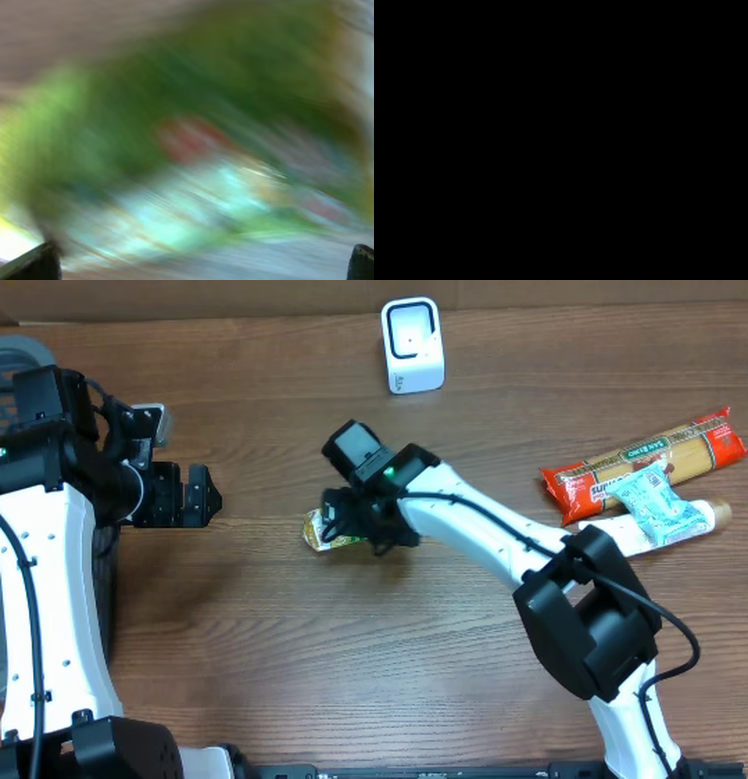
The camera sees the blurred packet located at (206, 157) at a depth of 11.5 centimetres.
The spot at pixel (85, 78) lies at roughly 12.6 centimetres from the camera.
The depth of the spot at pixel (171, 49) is 11.2 centimetres.
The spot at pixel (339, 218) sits 11.0 centimetres from the camera.
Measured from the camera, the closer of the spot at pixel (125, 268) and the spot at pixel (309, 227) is the spot at pixel (309, 227).
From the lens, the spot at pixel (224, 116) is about 10.9 centimetres away.
